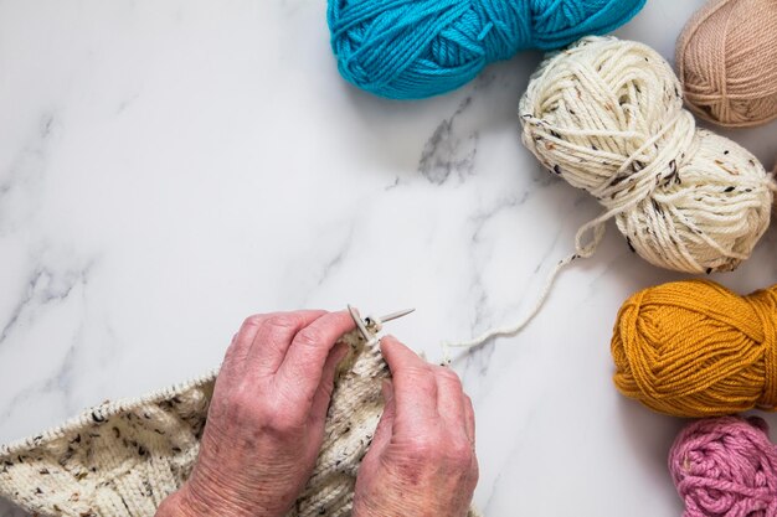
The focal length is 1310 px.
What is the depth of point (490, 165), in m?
0.917
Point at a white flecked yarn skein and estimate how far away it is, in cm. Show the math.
Pixel: (639, 164)
Edge pixels: (543, 65), (739, 263)
Apparent size = √((739 − 543)² + (263 − 65)²) = 279 px
Actual size ≈ 18.0 cm
Distance from the camera = focal length × actual size ÷ apparent size = 1310 × 18.0 ÷ 279 = 84.5 cm
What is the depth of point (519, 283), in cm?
91.7
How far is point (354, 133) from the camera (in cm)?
90.6
